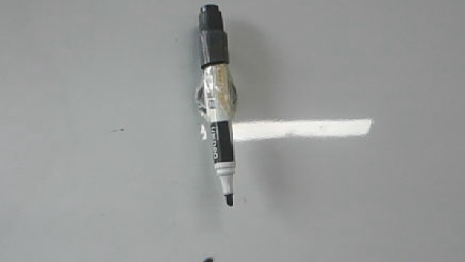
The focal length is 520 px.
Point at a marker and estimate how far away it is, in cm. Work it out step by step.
Position in the image: (215, 96)
Edges: (199, 105), (235, 105)
Apparent span = 235 - 199 = 36 px
Physical span ~ 2.5 cm
Distance from the camera = focal length * physical span / apparent span = 520 * 2.5 / 36 = 36.1 cm
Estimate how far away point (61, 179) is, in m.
0.374
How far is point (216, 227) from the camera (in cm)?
38.3
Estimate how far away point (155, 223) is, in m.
0.380
